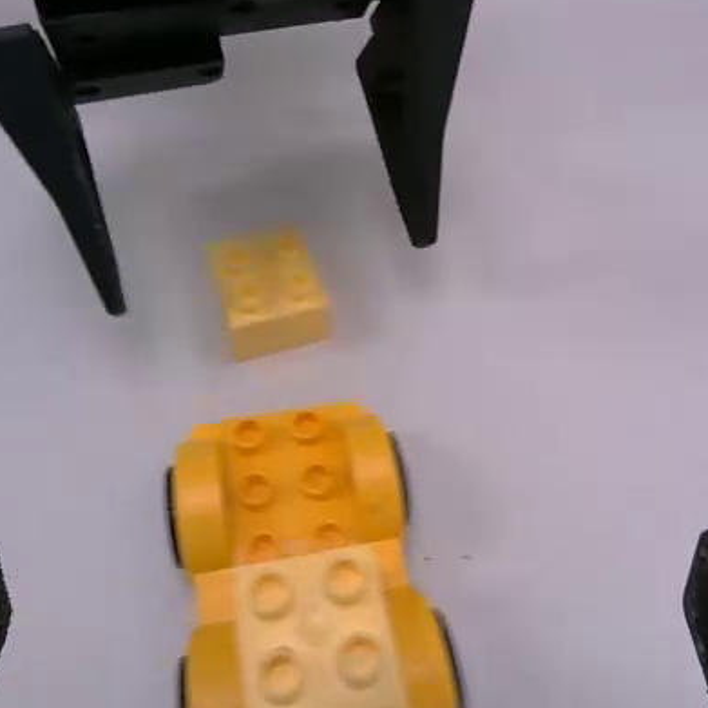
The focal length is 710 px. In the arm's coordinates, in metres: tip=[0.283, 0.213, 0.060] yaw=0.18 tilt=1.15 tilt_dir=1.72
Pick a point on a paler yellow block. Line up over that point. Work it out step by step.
Paler yellow block: at (267, 276)
Where the gripper would land: (330, 684)
Gap right in the image ≈ -0.020 m
Gap up in the image ≈ 0.128 m
Image right, in the arm's axes = (cos(yaw), sin(yaw)) = (cos(0.18), sin(0.18)) = (0.984, 0.179)
Image up, in the arm's axes = (-sin(yaw), cos(yaw)) = (-0.179, 0.984)
Move = gap right × image right + gap up × image up = -0.020 × (0.984, 0.179) + 0.128 × (-0.179, 0.984) = (-0.043, 0.122) m
Target = tip + move = (0.283, 0.213) + (-0.043, 0.122) = (0.240, 0.335) m
Distance to move = √((-0.043)² + 0.122²) = 0.129 m
Lined up to begin with (within 0.02 m)? 0.129 ≥ 0.02, so no
